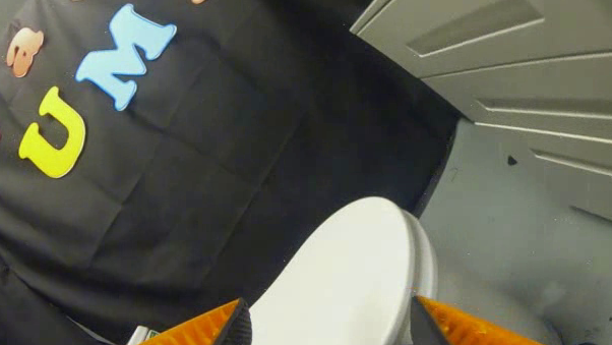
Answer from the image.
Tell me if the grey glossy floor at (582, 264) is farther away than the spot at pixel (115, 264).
No.
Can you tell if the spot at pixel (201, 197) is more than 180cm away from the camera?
No.
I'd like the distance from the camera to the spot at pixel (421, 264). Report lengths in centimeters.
24.2
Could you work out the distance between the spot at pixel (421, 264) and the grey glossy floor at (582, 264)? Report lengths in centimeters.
48.6
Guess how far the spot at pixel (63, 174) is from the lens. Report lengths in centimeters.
95.2
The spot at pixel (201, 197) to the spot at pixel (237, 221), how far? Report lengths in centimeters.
14.4
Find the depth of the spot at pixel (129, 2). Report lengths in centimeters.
95.4
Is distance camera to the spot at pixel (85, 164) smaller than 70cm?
No.
